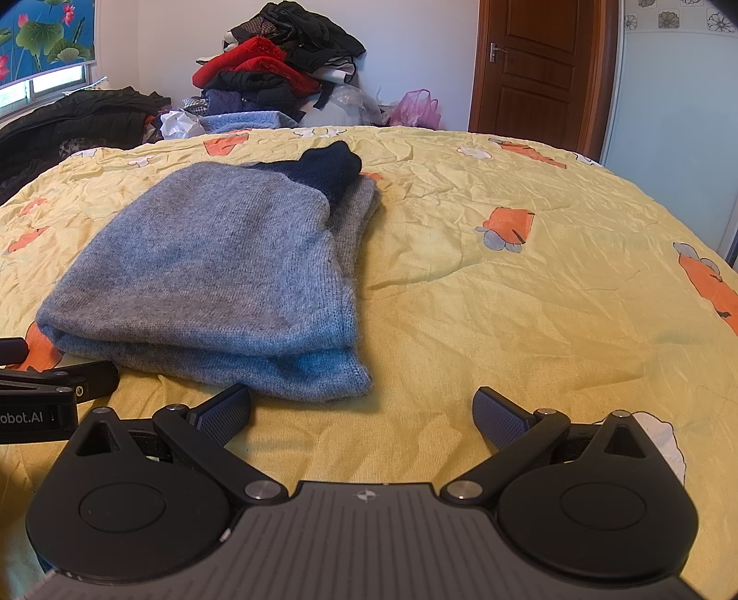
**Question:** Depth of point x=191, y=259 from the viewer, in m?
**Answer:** Roughly 0.189 m

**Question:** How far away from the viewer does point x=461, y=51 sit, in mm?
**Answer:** Roughly 1750 mm

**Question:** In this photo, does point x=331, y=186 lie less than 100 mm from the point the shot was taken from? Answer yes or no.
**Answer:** No

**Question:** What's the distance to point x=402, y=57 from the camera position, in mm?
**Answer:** Roughly 1834 mm

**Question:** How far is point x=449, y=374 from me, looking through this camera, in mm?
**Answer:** Roughly 161 mm

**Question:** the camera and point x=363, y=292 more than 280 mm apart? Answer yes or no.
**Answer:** No

